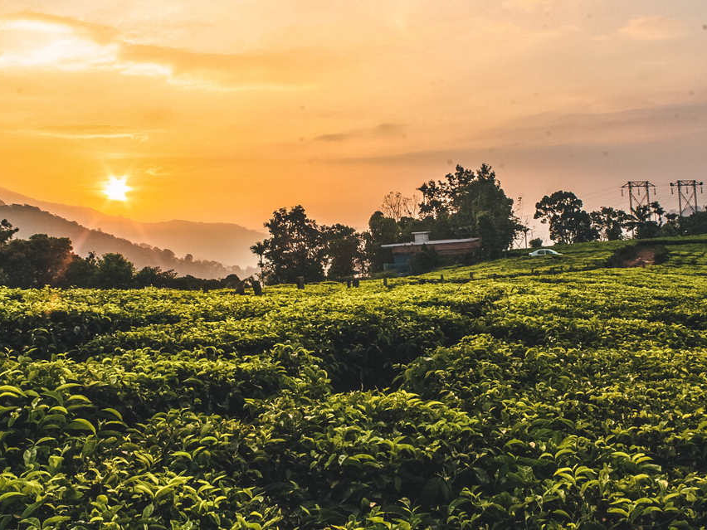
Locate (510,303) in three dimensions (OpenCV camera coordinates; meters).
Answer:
(2.63, 0.64, 8.67)

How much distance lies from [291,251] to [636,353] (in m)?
57.4

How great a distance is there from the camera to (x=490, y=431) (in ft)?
12.1

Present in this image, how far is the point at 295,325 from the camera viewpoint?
21.4 ft

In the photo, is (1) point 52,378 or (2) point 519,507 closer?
(2) point 519,507

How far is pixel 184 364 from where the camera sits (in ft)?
15.5

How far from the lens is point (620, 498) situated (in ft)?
9.35

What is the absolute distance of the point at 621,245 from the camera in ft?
139

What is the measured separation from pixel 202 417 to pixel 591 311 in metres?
6.30

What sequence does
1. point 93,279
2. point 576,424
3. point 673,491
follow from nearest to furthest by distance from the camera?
point 673,491 → point 576,424 → point 93,279

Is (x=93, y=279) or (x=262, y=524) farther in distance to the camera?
(x=93, y=279)

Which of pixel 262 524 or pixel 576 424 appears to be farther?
pixel 576 424

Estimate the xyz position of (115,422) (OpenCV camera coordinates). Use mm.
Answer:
(-1617, 1075, 3653)

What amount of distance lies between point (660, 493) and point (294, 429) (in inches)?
90.9

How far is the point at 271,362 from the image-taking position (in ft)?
17.0

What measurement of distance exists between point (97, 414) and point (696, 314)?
320 inches

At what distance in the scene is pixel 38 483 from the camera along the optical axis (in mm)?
2856

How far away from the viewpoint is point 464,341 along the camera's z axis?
611 centimetres

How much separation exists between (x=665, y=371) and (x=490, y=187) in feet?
230

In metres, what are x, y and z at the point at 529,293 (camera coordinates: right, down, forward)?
(3.63, 0.58, 10.70)

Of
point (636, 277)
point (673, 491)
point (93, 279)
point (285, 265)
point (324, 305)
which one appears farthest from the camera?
point (285, 265)

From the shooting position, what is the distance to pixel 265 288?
53.0ft

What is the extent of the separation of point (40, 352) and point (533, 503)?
17.0 ft
